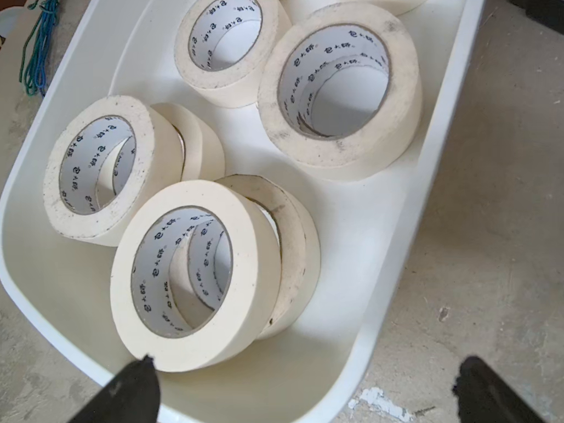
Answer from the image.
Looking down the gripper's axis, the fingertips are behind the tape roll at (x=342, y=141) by 0.154 m.
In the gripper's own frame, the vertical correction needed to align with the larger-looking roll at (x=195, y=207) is 0.050 m down.
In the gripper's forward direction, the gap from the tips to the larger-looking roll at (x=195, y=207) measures 0.157 m.
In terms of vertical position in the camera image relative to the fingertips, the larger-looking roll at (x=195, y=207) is further up.
